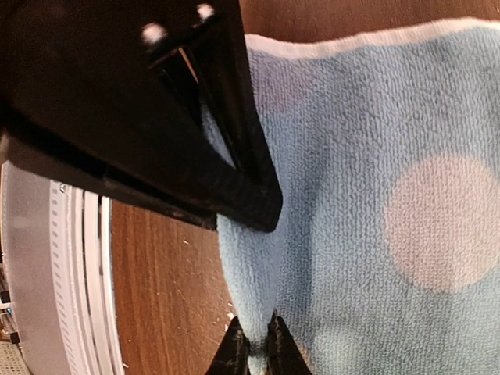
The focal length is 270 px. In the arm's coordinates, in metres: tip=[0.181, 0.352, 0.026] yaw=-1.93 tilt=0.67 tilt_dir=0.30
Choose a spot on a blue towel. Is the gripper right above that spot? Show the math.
Blue towel: at (377, 267)
Going straight down, the gripper lands at: (261, 325)
Gap right in the image ~ 0.043 m
Gap up in the image ~ 0.027 m
Image right, in the arm's axes = (cos(yaw), sin(yaw)) = (cos(-1.93), sin(-1.93)) = (-0.352, -0.936)
Image up, in the arm's axes = (-sin(yaw), cos(yaw)) = (0.936, -0.352)
Move = gap right * image right + gap up * image up = 0.043 * (-0.352, -0.936) + 0.027 * (0.936, -0.352) = (0.010, -0.050) m
New position = tip + move = (0.181, 0.352) + (0.010, -0.050) = (0.191, 0.302) m
Length of the move = sqrt(0.010**2 + (-0.050)**2) = 0.051 m
Lined up (within 0.02 m)? 0.051 >= 0.02, so no
